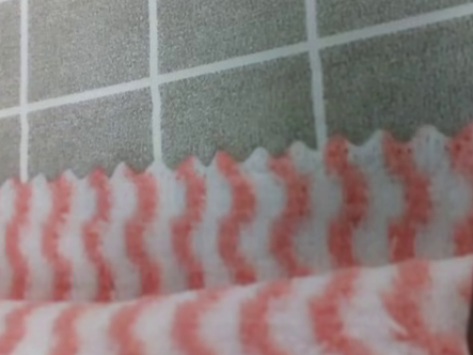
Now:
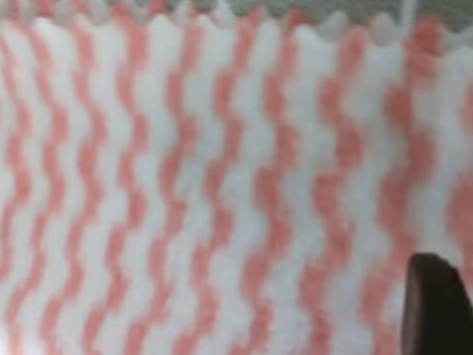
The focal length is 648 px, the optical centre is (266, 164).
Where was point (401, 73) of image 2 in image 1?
[325, 187]
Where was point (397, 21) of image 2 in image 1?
[314, 147]
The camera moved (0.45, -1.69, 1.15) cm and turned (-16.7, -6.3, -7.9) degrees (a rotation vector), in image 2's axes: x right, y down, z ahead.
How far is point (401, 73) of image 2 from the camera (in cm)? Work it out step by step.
In image 1: (325, 187)
Lens distortion: small
With the camera's turn undone = (325, 187) rotated by (16.7, 6.3, 7.9) degrees = (411, 7)
Disparity in y = 7 - 73 = -66 px
Pixels from centre = 7 - 164 = -157 px
Depth = (focal length * move down - pixels from centre * move ahead) / disparity = (648 * (-1.69) - (-157) * 1.15) / (-66) = (-1095.12 - (-180.55)) / (-66) = -914.57 / (-66) = 13.9 cm
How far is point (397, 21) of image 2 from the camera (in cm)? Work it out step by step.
In image 1: (314, 147)
Lens distortion: small
With the camera's turn undone = (314, 147) rotated by (16.7, 6.3, 7.9) degrees = (407, -38)
Disparity in y = -38 - 21 = -59 px
Pixels from centre = -38 - 164 = -202 px
Depth = (focal length * move down - pixels from centre * move ahead) / disparity = (648 * (-1.69) - (-202) * 1.15) / (-59) = (-1095.12 - (-232.3)) / (-59) = -862.82 / (-59) = 14.6 cm
